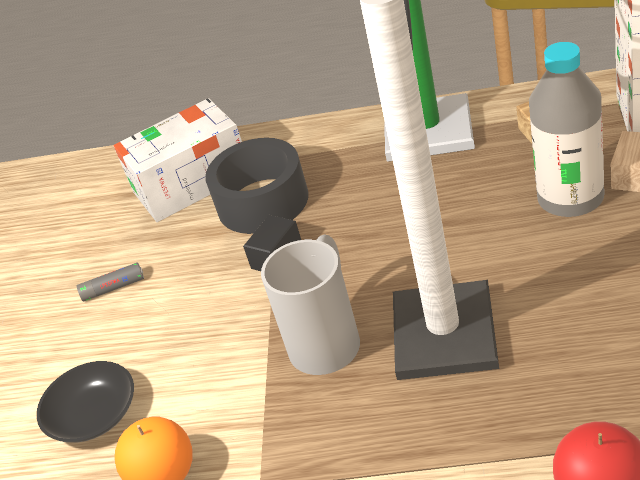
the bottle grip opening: 0.06 m
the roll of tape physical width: 0.10 m
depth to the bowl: 0.92 m
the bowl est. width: 0.09 m
